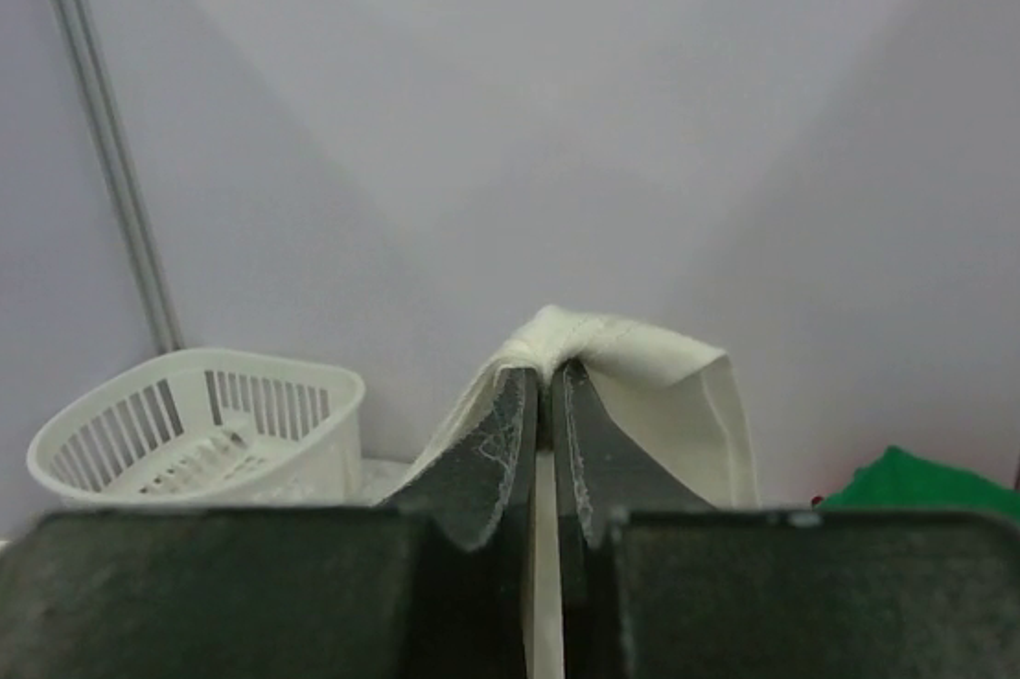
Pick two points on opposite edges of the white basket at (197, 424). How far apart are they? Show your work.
Physical span: about 41.1 cm
Opposite edges: (43, 427), (358, 427)
Apparent span = 358 - 43 = 315 px
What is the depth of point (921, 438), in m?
0.83
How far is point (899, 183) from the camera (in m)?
0.74
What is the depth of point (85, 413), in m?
0.99
